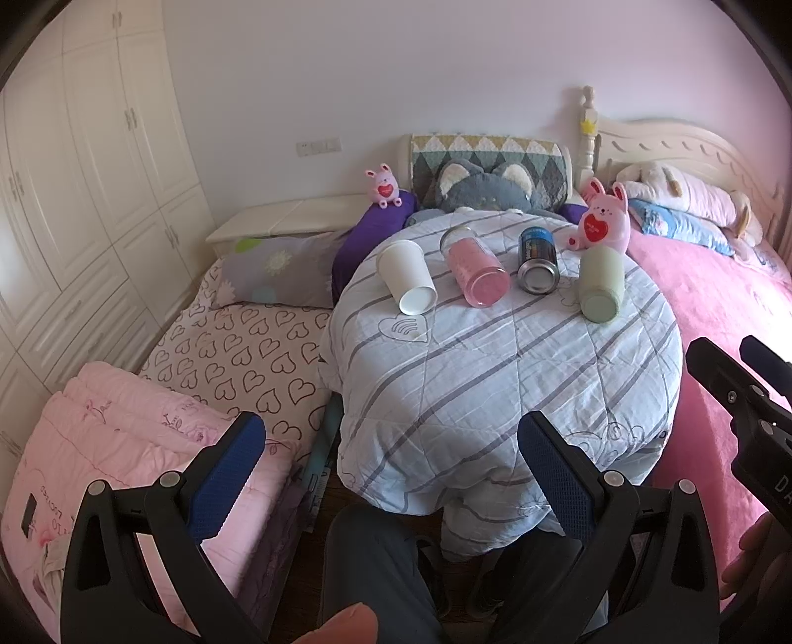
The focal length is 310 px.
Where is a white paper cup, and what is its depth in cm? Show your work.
Position in the image: (402, 269)
Edge pixels: (390, 244), (429, 310)
Apparent span = sqrt((429 - 390)**2 + (310 - 244)**2) = 77 px
Real span ~ 10.7 cm
Depth = focal length * real span / apparent span = 310 * 10.7 / 77 = 43.1 cm
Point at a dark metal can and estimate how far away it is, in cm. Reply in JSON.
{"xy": [537, 276], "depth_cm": 39.5}
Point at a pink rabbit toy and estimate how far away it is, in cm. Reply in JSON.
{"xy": [383, 190], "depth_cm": 104.4}
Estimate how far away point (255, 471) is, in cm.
53.7
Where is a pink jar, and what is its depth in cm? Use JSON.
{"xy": [482, 278], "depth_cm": 37.5}
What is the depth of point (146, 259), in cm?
133.3
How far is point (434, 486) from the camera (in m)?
0.362
